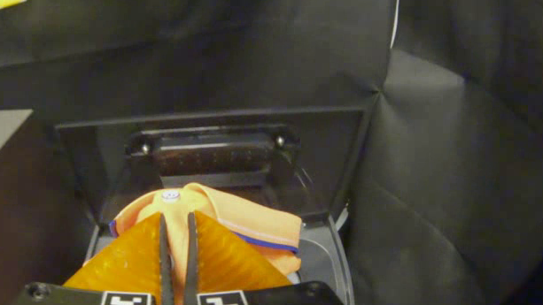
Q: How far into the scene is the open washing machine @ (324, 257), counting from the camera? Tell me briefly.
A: Depth: 15.7 inches.
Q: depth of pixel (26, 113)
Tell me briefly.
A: Maybe 10.3 inches.
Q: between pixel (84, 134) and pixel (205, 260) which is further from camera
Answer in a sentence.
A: That would be pixel (84, 134).
